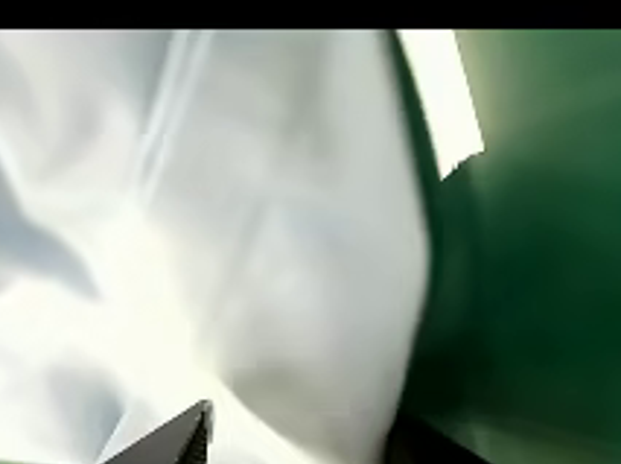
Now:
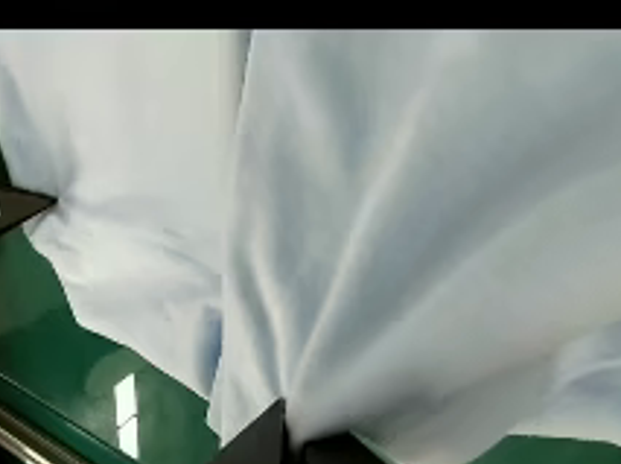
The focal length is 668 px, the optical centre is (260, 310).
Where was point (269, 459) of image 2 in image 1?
on the gripper
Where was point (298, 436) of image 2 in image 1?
on the gripper
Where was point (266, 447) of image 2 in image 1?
on the gripper
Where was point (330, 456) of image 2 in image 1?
on the gripper
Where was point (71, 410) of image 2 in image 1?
out of view
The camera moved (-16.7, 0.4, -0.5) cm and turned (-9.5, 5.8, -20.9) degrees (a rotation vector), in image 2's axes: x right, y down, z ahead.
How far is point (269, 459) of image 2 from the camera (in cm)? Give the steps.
In image 1: it moves with the camera, so can't triangulate
Depth by eye ≈ 12.9 cm
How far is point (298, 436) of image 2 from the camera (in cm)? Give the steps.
In image 1: it moves with the camera, so can't triangulate
Depth by eye ≈ 14.4 cm
